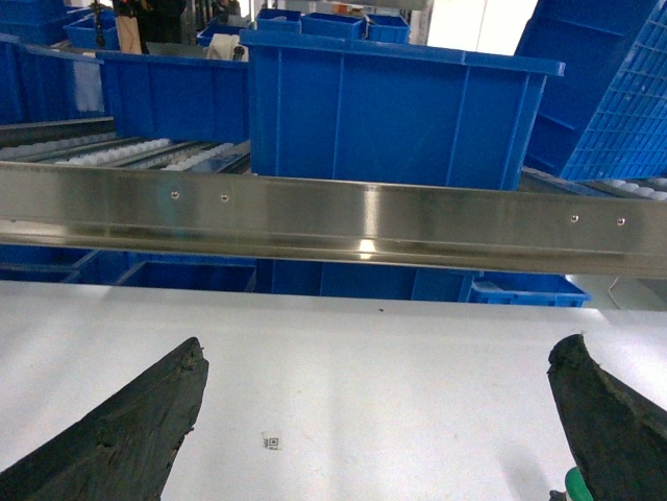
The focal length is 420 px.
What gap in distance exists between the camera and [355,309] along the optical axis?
1.818ft

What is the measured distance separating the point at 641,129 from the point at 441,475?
74.1 centimetres

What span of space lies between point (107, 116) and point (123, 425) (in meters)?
1.186

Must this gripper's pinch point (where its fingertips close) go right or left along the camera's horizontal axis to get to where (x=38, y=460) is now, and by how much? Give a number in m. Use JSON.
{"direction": "left", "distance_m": 0.055}

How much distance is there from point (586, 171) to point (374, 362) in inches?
22.12

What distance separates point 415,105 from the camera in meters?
0.454

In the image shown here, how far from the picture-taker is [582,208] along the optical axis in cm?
48.2

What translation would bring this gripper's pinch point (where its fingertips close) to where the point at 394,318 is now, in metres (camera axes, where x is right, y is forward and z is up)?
(0.060, 0.441, -0.054)

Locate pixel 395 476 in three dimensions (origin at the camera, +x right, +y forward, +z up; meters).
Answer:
(0.047, 0.361, -0.188)

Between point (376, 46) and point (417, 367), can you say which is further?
point (417, 367)

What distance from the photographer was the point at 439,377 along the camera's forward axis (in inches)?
18.23

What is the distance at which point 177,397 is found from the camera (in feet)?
0.278

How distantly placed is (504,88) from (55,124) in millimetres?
901

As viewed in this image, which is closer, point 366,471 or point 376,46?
point 366,471

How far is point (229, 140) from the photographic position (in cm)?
93.3

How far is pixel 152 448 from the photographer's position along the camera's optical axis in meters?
0.077

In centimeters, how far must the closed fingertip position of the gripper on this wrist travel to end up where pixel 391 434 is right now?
33.0

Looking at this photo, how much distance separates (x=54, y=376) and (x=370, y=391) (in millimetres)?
329

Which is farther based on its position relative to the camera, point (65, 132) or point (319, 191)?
point (65, 132)

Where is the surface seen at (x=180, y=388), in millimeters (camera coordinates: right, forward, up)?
(-33, 85, -26)

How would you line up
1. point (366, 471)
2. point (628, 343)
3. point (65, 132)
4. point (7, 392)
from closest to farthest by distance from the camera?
point (366, 471) < point (7, 392) < point (628, 343) < point (65, 132)

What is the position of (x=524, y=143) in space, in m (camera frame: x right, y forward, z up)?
(0.210, 0.477, 0.134)

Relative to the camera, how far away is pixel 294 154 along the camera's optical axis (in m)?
0.476

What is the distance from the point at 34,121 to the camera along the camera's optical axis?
88.2cm

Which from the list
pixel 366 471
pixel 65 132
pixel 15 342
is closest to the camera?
pixel 366 471

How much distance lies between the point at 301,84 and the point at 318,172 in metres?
0.097

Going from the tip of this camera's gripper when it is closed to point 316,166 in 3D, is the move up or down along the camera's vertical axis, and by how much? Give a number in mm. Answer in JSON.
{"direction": "up", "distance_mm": 131}
